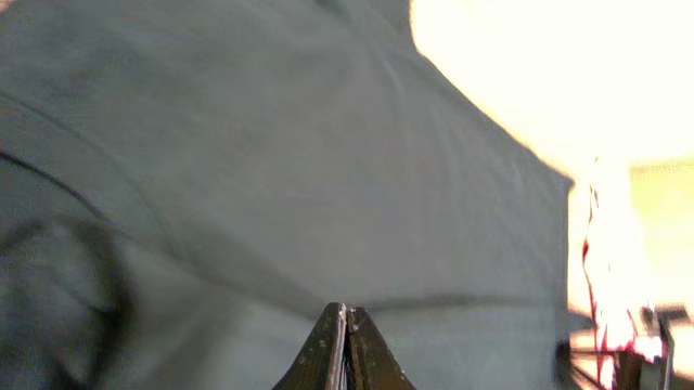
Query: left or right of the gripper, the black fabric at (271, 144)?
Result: left
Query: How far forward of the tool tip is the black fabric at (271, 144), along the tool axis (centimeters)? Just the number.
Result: 12.7
